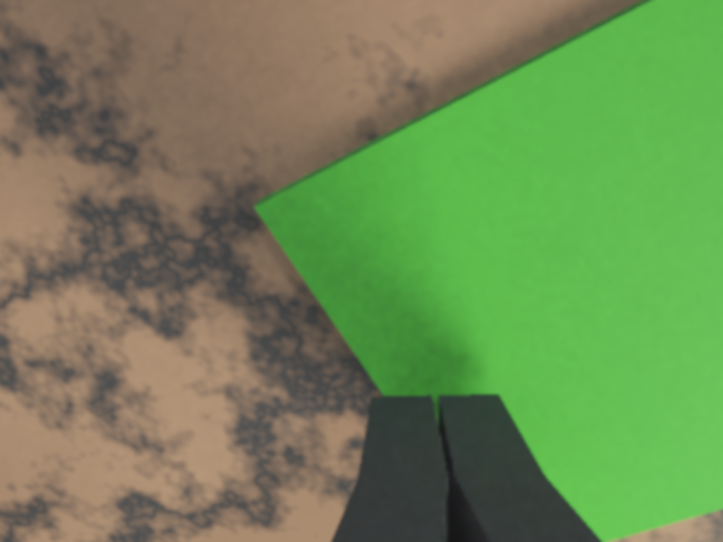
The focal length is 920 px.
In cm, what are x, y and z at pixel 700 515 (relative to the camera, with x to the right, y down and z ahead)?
(5.7, 4.2, 15.7)

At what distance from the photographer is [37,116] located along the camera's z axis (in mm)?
141

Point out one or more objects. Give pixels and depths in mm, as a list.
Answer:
- tile [649,250]: 131 mm

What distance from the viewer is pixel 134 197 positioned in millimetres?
145

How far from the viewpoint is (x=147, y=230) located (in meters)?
0.15

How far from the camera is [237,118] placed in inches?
5.33

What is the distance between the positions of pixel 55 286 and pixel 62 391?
2.3cm

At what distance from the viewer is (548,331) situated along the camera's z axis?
0.462 feet

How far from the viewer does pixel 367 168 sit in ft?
0.43

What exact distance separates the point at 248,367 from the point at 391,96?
55mm

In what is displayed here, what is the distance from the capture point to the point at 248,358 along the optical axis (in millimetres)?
157

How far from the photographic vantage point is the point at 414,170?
13.2 centimetres

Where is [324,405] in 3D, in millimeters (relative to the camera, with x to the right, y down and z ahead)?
(-6, 23, 159)

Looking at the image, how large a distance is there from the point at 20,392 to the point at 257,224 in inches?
2.41
